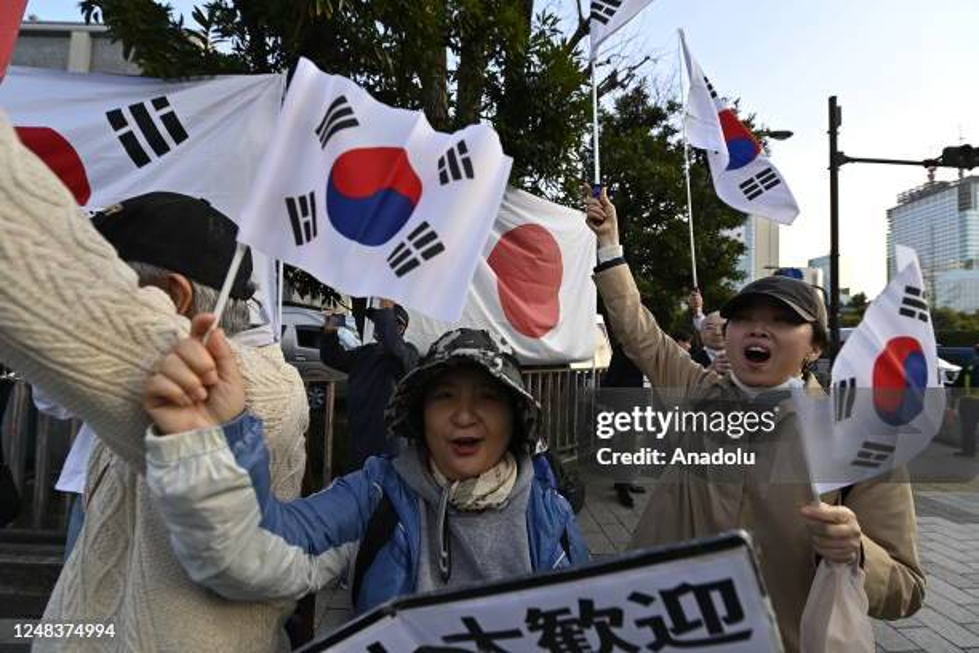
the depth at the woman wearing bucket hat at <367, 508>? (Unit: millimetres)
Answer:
Roughly 1674 mm.
